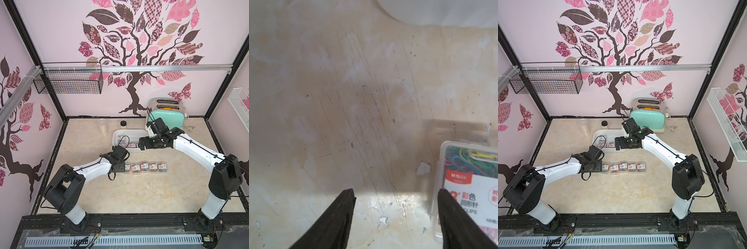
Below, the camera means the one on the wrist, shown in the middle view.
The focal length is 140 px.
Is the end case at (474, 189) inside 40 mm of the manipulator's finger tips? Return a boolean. false
